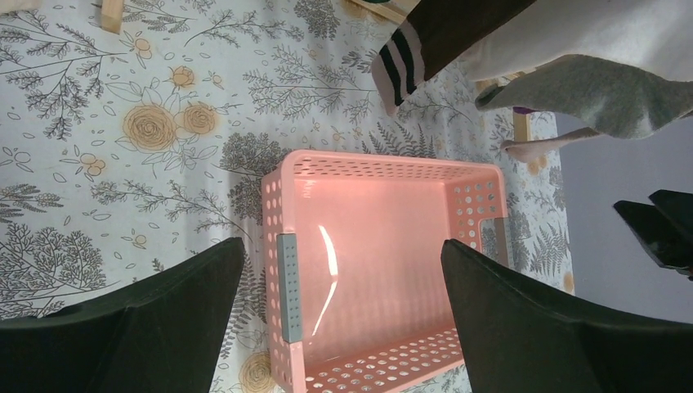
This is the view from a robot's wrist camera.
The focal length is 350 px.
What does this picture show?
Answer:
An empty pink plastic basket sits on a flower-patterned surface, with dark gripper fingers in front of it and pieces of fabric above it.
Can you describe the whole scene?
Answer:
A pink plastic basket with perforated sides and grey handles lies empty on a white cloth printed with plants and tan flowers. Two black gripper fingers reach in from the bottom of the view. At the top right are a dark piece of fabric with a striped light end and some white and grey fabric, near a plain grey area beyond the cloth.
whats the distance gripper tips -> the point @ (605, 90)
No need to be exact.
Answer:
~25 cm
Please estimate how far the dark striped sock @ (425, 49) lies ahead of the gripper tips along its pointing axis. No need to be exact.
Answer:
~20 cm
